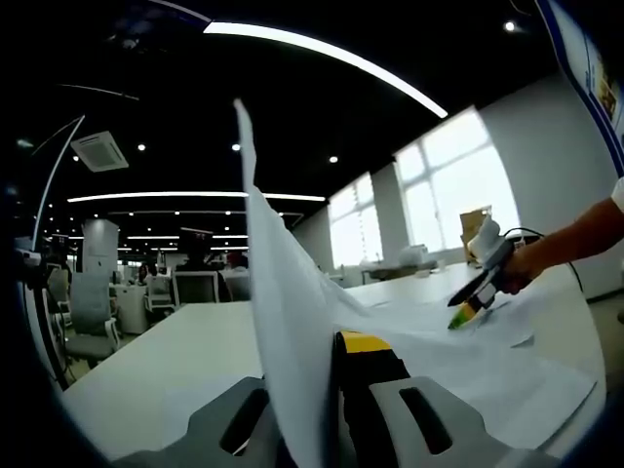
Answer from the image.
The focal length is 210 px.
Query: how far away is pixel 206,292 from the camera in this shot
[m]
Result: roughly 1.54 metres
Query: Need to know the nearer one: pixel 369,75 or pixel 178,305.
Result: pixel 178,305
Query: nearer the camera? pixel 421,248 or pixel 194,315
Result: pixel 194,315
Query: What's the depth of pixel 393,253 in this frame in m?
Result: roughly 3.32 metres
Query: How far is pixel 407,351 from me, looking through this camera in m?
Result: roughly 0.23 metres
